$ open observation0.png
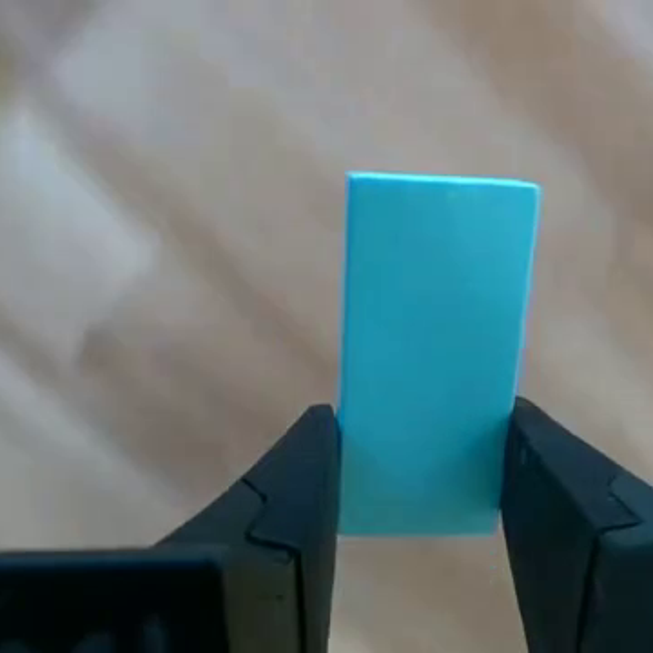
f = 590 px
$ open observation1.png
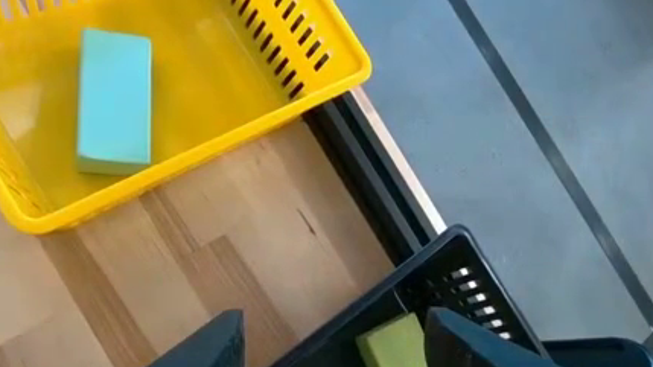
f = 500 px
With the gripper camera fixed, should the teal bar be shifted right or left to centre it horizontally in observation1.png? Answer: Right.
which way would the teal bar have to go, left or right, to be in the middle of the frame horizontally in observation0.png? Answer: Left.
